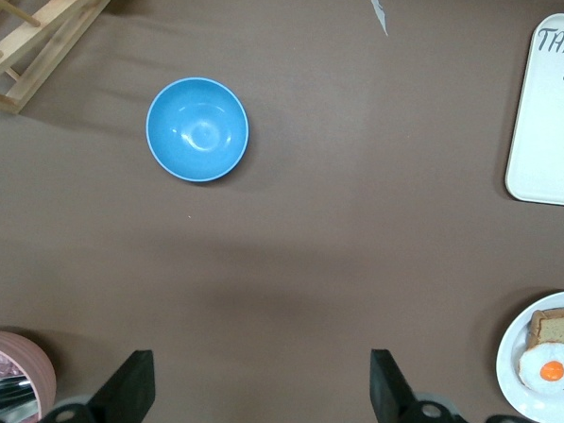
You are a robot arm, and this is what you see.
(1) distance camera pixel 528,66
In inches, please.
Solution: It's roughly 20.7 in from the lens.
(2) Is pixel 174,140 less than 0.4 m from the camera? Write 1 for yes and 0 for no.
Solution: 0
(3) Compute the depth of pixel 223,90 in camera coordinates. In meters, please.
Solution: I'd say 0.483 m.
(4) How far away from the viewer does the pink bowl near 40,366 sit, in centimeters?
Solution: The camera is 51.5 cm from the pink bowl near 40,366.
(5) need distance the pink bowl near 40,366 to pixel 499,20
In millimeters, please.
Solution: It's about 820 mm.
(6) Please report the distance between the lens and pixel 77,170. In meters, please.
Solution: Roughly 0.537 m from the viewpoint.
